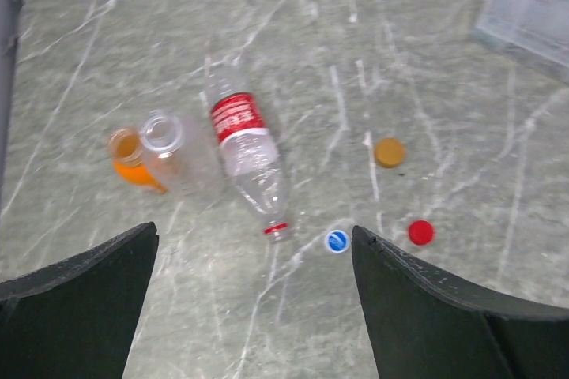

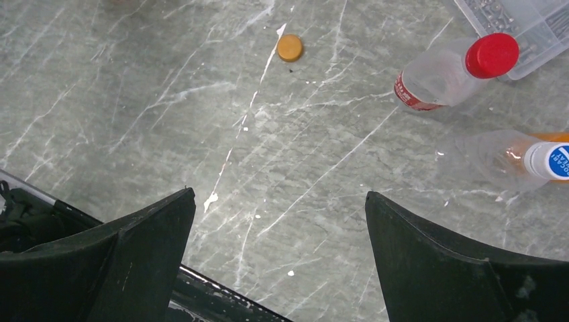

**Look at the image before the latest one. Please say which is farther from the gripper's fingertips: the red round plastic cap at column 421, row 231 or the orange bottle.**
The red round plastic cap

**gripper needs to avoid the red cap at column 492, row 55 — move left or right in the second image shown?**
Left

